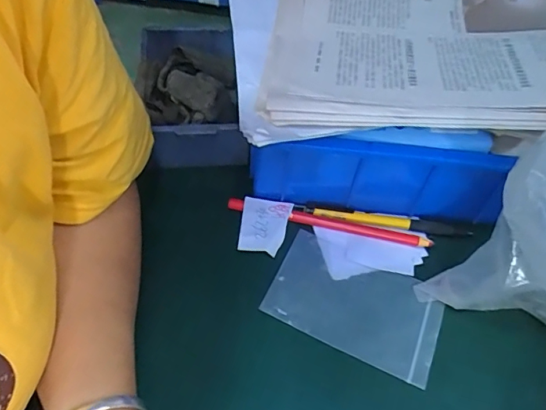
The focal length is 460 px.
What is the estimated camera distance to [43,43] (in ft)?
0.63

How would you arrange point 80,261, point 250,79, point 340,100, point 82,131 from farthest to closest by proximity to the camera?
point 250,79
point 340,100
point 80,261
point 82,131

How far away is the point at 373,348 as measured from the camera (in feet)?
1.05

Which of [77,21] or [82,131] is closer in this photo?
[77,21]

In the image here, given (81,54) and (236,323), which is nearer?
(81,54)

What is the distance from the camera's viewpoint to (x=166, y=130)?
1.218 ft

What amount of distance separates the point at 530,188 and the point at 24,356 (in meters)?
0.26

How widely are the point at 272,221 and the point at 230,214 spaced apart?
0.121 feet

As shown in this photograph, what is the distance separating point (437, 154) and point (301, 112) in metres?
0.10

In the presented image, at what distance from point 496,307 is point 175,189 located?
27.3cm

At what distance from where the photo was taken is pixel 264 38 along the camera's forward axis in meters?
0.40

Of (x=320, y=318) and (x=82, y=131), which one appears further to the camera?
(x=320, y=318)

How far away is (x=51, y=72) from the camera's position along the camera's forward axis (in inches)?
7.91

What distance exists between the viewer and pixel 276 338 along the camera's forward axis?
321 mm

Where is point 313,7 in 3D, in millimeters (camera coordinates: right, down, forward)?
(40, -193, 450)

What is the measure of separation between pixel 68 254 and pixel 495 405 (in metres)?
0.29

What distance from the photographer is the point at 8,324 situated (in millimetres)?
205

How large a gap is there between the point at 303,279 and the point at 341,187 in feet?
0.29

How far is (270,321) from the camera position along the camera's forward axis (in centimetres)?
32.9

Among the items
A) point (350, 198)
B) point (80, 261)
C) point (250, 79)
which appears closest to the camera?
point (80, 261)

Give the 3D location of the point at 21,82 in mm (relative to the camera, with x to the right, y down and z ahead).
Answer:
(-97, -47, 178)

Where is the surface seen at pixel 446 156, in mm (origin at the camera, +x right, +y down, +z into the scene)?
(124, -34, 329)

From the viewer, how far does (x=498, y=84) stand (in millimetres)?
312
